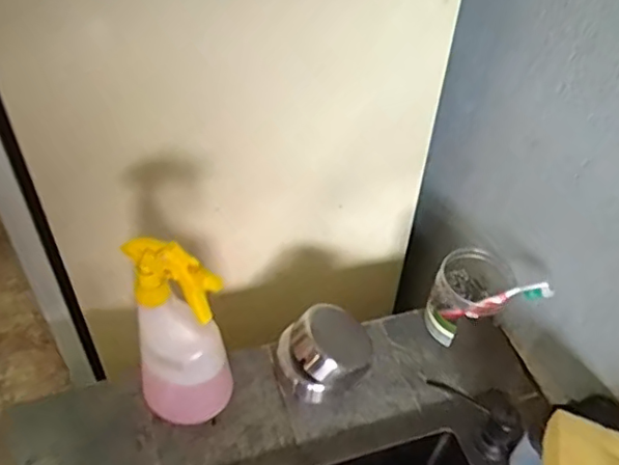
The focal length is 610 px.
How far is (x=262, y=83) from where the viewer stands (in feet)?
2.20

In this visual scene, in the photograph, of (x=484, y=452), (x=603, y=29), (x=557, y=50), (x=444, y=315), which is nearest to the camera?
(x=603, y=29)

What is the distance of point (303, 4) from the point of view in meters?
0.60

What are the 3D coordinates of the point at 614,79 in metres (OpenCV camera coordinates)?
(0.268, -0.134, 0.537)

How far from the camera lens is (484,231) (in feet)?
2.56

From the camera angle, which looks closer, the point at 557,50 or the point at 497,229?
the point at 557,50

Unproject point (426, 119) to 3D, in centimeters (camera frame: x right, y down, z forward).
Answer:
(14.3, -13.8, 74.8)

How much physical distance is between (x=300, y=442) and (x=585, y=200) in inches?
15.38

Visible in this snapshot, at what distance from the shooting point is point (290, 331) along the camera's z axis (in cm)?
71.6

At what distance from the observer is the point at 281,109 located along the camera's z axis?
699mm

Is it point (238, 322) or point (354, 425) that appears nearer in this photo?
point (354, 425)

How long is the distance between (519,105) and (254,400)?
0.45 m

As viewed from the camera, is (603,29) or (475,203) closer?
(603,29)

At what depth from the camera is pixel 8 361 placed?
66.65 inches

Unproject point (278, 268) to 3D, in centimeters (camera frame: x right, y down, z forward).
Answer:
(-4.4, 5.1, 87.4)

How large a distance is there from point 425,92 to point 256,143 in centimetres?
20.7

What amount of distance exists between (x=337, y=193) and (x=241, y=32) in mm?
261

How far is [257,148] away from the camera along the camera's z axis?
2.358 ft

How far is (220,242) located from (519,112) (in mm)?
401

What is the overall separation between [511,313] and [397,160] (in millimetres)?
235

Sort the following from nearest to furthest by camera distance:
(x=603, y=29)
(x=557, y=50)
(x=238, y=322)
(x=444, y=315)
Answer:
(x=603, y=29) < (x=557, y=50) < (x=444, y=315) < (x=238, y=322)

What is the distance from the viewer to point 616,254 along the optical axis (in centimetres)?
58.3

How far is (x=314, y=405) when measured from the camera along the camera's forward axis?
27.61 inches
